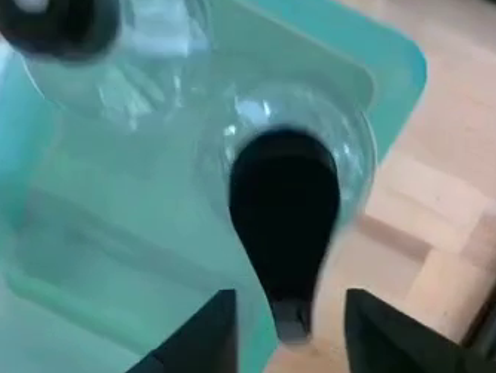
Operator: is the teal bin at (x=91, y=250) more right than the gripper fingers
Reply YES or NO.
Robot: NO
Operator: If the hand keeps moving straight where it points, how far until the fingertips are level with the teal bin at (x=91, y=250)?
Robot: About 20.2 cm, forward only.
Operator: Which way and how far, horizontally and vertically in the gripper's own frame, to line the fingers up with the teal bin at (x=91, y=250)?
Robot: Move the gripper 12.2 cm to the left and 6.8 cm down.
